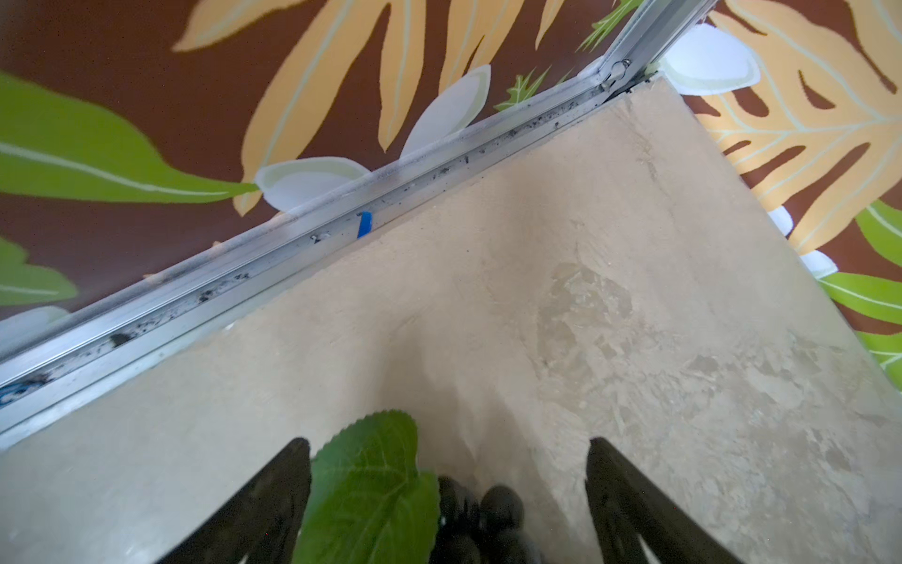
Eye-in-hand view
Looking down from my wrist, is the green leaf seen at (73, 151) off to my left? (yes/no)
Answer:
Yes
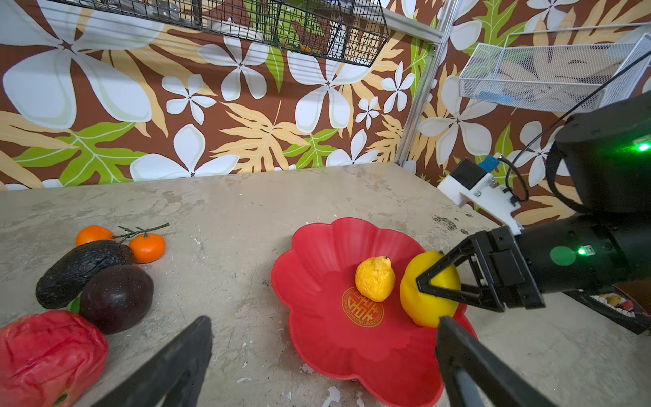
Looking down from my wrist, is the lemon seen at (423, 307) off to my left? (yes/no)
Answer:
No
